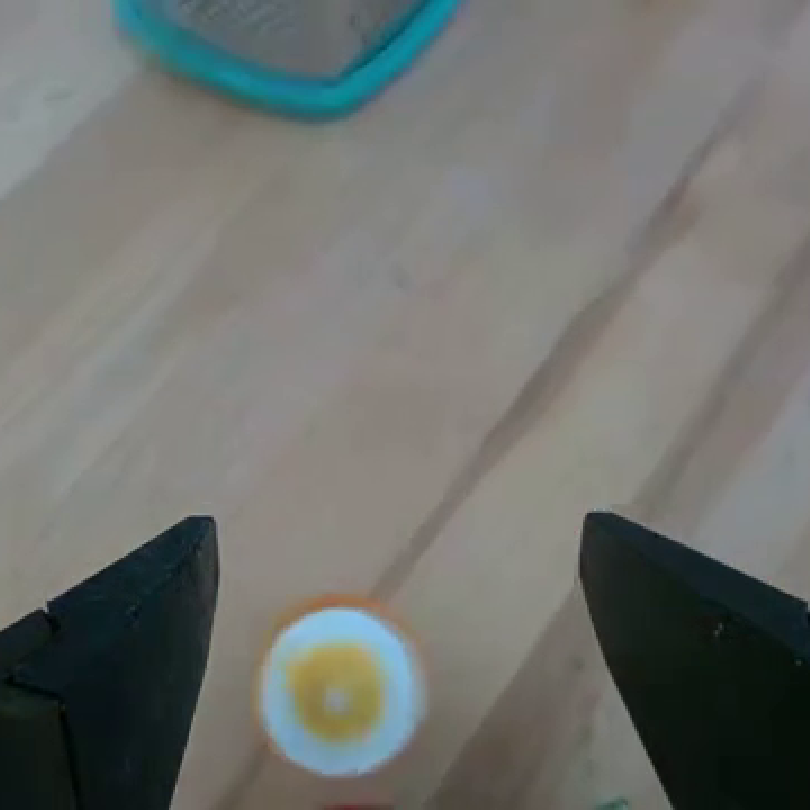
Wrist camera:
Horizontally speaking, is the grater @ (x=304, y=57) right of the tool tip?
no

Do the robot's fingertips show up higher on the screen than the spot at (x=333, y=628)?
yes

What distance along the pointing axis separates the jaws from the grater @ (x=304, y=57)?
176 millimetres

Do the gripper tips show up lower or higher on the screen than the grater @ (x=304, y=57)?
lower

